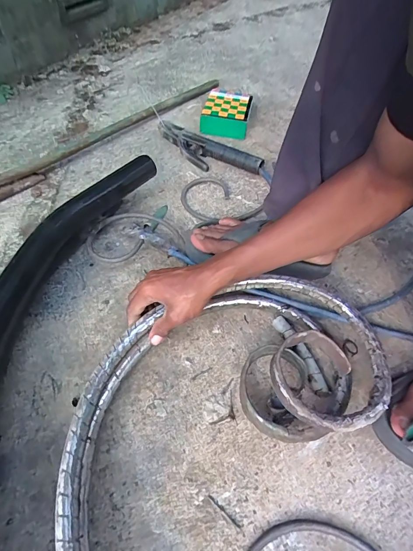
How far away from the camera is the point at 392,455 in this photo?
1.348 feet

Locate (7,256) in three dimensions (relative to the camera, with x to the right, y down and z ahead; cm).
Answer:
(-33.5, -3.1, 57.2)

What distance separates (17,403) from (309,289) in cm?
41.5

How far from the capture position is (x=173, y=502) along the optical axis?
1.217 feet

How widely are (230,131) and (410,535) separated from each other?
2.621 ft

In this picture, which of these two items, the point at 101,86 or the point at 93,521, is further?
the point at 101,86

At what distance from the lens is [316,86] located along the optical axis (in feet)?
1.142

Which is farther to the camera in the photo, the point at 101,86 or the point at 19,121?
the point at 101,86

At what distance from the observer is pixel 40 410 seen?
42.4cm

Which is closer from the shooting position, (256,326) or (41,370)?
(41,370)

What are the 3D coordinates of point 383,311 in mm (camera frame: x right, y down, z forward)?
(281, 57, 541)

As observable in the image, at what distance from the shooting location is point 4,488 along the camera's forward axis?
0.373 metres

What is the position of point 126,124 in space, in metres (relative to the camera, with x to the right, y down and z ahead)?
(-0.191, -0.361, 0.813)

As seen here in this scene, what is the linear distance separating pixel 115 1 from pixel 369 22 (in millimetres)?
1222

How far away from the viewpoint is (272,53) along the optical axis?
1280mm

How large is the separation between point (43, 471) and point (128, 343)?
16.7cm

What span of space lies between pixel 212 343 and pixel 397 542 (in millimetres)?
296

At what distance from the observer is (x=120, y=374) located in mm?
423

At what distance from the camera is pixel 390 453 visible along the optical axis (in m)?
0.412

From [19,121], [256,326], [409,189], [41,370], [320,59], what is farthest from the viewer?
[19,121]

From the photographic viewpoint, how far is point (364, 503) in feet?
1.243

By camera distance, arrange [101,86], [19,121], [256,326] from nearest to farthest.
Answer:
[256,326], [19,121], [101,86]

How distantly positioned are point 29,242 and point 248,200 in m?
0.419
